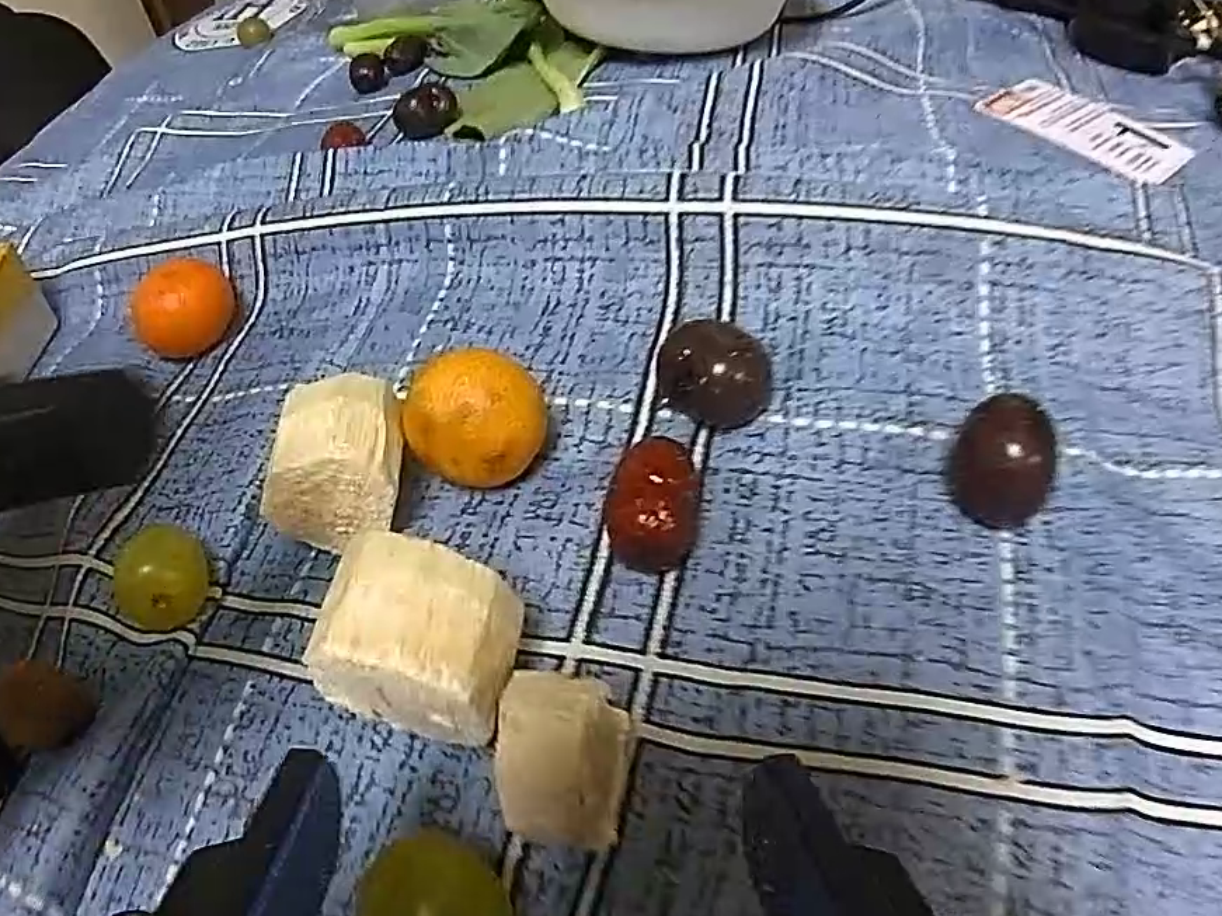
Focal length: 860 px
The pale cut block at (334,460) doesn't move. Which way, right or left, does the red date need to travel in the image to reach it?
=> left
Compared with 40 millimeters, is the pale cut block at (334,460) narrower? Yes or no?
=> Yes.
